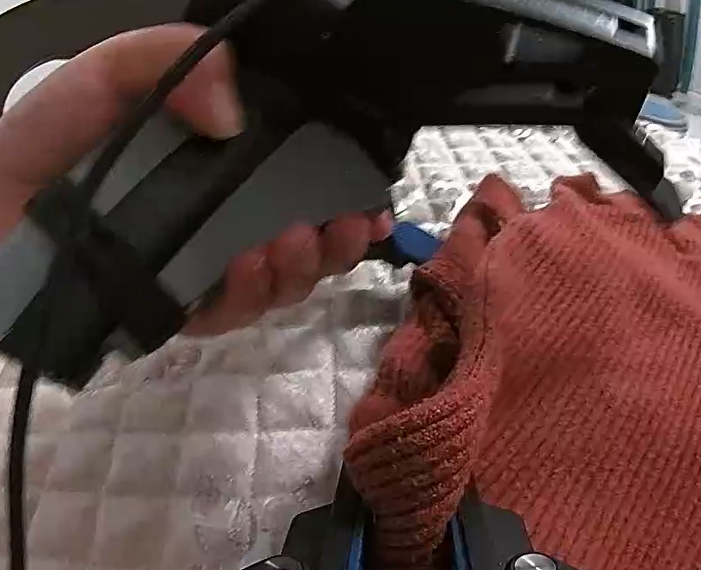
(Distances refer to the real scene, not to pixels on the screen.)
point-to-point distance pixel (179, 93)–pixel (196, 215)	3 cm
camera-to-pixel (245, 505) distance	17 cm
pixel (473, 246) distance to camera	21 cm
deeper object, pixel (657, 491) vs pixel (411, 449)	Pixel (657, 491)
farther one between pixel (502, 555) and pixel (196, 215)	Pixel (196, 215)
